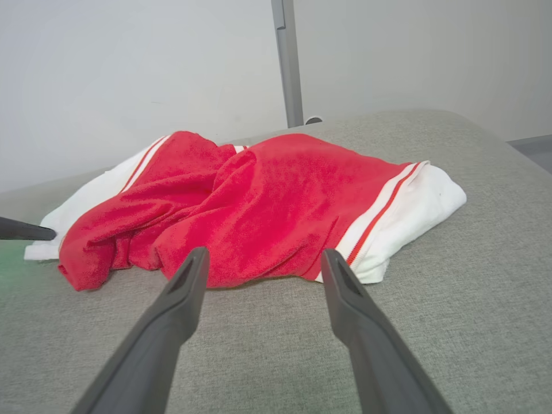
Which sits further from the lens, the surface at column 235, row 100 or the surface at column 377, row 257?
surface at column 235, row 100
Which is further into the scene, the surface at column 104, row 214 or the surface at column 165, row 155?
surface at column 165, row 155
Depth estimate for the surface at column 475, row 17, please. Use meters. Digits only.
0.550
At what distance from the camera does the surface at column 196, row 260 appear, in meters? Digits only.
0.097
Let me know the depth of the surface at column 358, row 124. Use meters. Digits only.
0.390
